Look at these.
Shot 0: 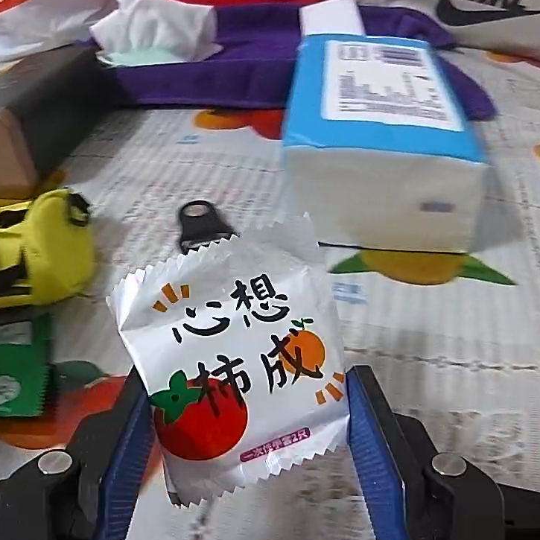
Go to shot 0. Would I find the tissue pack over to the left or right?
Left.
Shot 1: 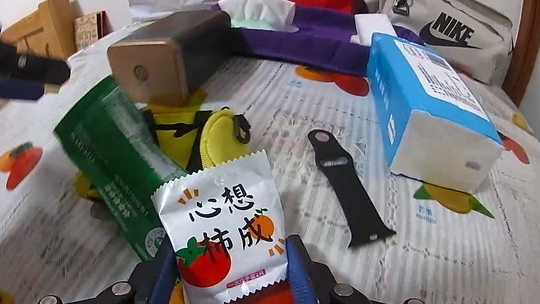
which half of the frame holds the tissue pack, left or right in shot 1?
Right.
